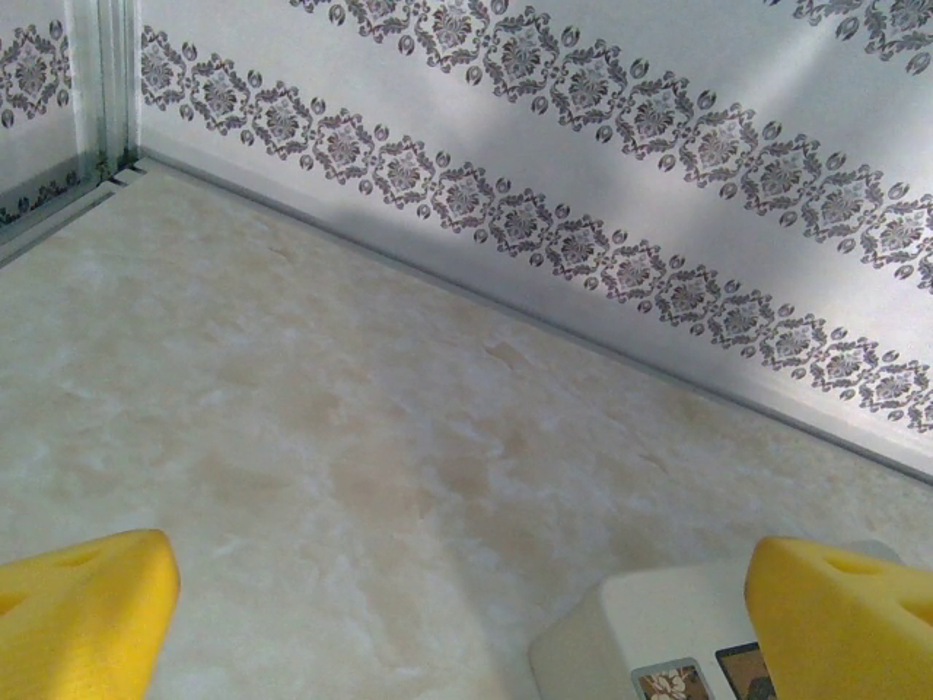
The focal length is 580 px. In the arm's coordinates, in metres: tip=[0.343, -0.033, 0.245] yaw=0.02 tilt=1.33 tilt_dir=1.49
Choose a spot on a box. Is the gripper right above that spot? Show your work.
Box: at (627, 627)
Spot straight below the gripper: below the picture
Gap right in the picture ≈ 0.141 m
Gap up in the picture ≈ 0.070 m
Picture right, in the arm's axes = (cos(yaw), sin(yaw)) = (cos(0.02), sin(0.02)) = (1.000, 0.020)
Picture up, in the arm's axes = (-sin(yaw), cos(yaw)) = (-0.020, 1.000)
Move = gap right * picture right + gap up * picture up = 0.141 * (1.000, 0.020) + 0.070 * (-0.020, 1.000) = (0.140, 0.073) m
Target = tip + move = (0.343, -0.033) + (0.140, 0.073) = (0.483, 0.040) m
Distance to move = sqrt(0.140^2 + 0.073^2) = 0.158 m
Lined up (within 0.02 m)? 0.158 >= 0.02, so no
